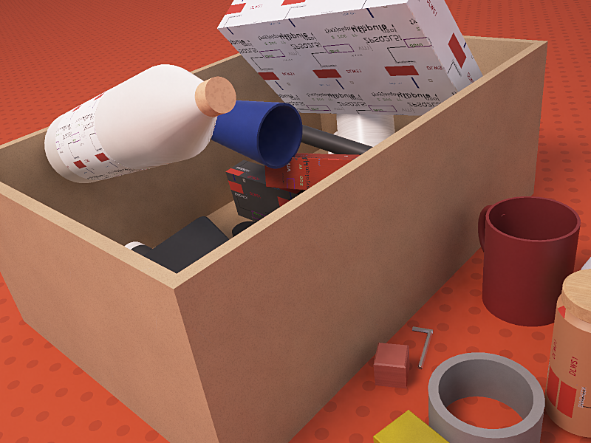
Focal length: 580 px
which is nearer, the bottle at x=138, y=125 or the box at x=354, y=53 The bottle
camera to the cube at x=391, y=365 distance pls Around 0.547m
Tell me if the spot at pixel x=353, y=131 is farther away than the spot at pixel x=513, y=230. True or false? True
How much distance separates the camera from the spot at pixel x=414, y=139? Around 0.547m
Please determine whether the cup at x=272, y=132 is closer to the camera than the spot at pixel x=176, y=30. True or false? True
